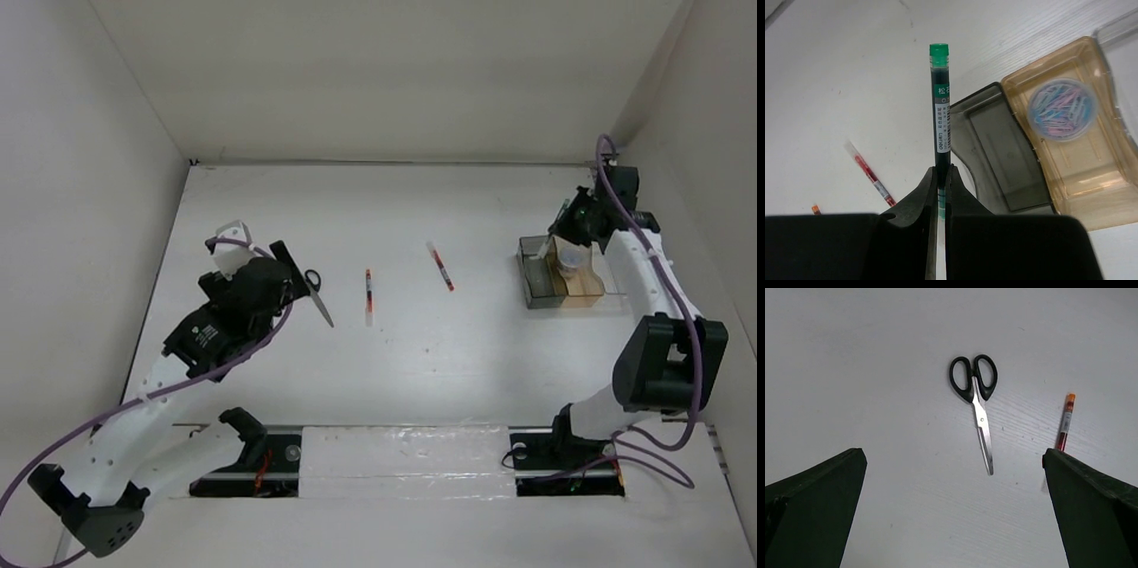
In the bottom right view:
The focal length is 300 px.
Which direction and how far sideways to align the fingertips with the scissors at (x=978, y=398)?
0.9 inches to the right
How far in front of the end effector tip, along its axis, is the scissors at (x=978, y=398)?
7.4 inches
